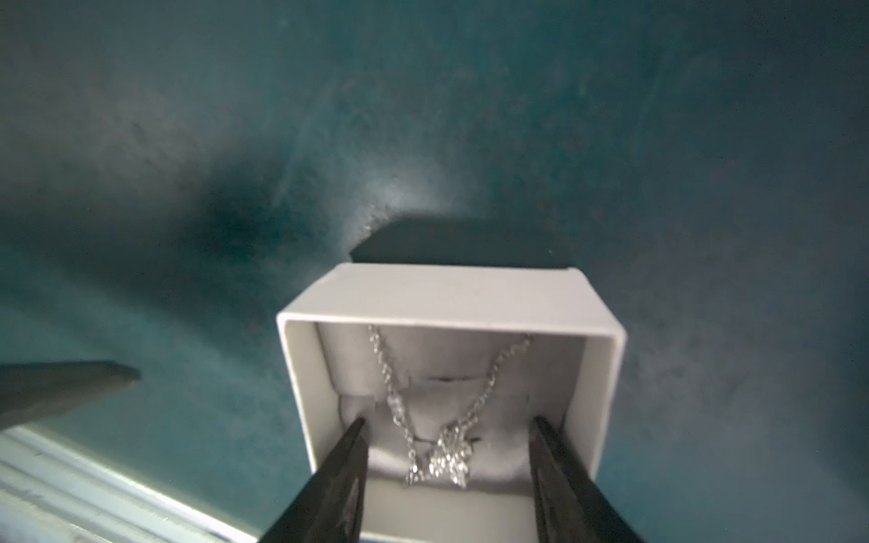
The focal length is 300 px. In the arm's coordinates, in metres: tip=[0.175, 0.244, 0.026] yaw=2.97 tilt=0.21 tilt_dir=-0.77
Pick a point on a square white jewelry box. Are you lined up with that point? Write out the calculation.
Square white jewelry box: pixel (511, 300)
Where the gripper would land: (445, 435)
Error right in the picture ≈ 0.016 m
Error up in the picture ≈ 0.047 m
Picture right, in the arm's axes = (cos(yaw), sin(yaw)) = (cos(2.97), sin(2.97)) = (-0.985, 0.171)
Picture up, in the arm's axes = (-sin(yaw), cos(yaw)) = (-0.171, -0.985)
Move = error right × picture right + error up × picture up = 0.016 × (-0.985, 0.171) + 0.047 × (-0.171, -0.985) = (-0.024, -0.044) m
Target = tip + move = (0.175, 0.244) + (-0.024, -0.044) = (0.151, 0.200) m
Distance to move = √((-0.024)² + (-0.044)²) = 0.050 m
Lined up (within 0.02 m)? 0.050 ≥ 0.02, so no
